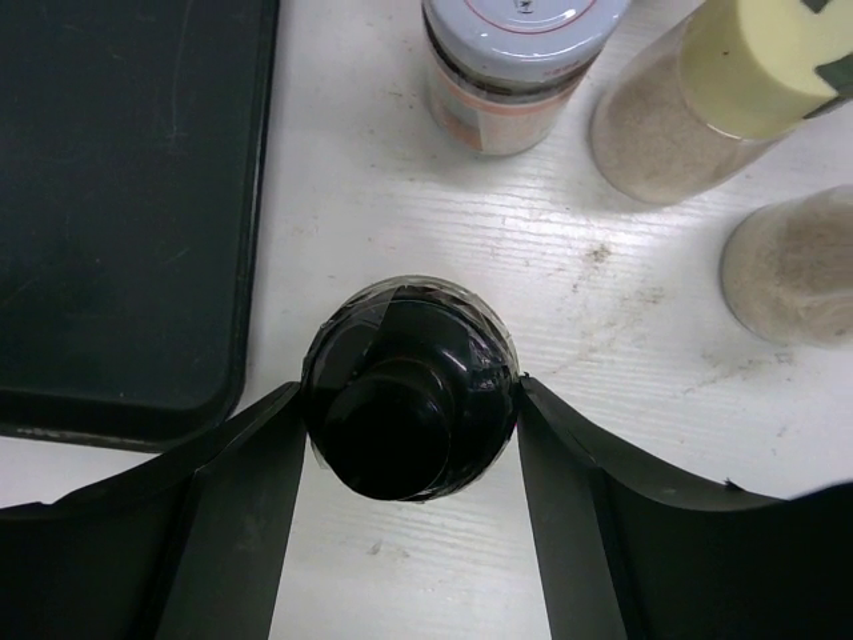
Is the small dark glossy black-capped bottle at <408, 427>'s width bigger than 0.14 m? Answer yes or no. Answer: No
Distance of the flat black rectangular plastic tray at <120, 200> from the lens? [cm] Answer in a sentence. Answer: The depth of the flat black rectangular plastic tray at <120, 200> is 24.2 cm.
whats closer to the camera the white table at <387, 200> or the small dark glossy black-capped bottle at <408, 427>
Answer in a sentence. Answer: Between the white table at <387, 200> and the small dark glossy black-capped bottle at <408, 427>, the one that comes first in depth is the small dark glossy black-capped bottle.
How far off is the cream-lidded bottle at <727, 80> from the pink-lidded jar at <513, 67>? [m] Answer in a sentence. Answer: The direct distance between the pink-lidded jar at <513, 67> and the cream-lidded bottle at <727, 80> works out to 0.058 m.
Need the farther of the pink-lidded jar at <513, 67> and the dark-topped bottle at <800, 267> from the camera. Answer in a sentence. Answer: Of the pink-lidded jar at <513, 67> and the dark-topped bottle at <800, 267>, the more remote from the camera is the dark-topped bottle.
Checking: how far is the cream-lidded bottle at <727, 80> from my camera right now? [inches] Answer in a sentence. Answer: Along the camera's viewing axis, the cream-lidded bottle at <727, 80> is 5.6 in out.
